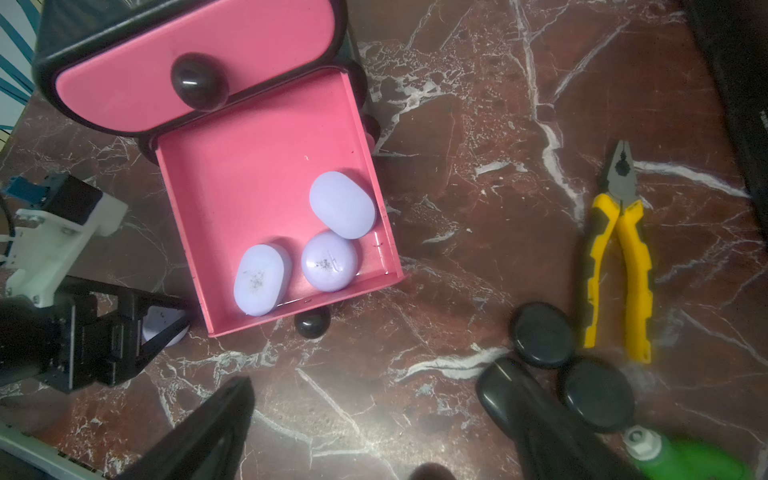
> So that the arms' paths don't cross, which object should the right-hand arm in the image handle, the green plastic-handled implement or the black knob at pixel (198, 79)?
The green plastic-handled implement
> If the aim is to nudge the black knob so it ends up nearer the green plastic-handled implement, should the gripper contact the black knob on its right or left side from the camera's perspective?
Left
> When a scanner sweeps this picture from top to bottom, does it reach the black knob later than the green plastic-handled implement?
No
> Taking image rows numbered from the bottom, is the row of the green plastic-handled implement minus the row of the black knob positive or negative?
Negative
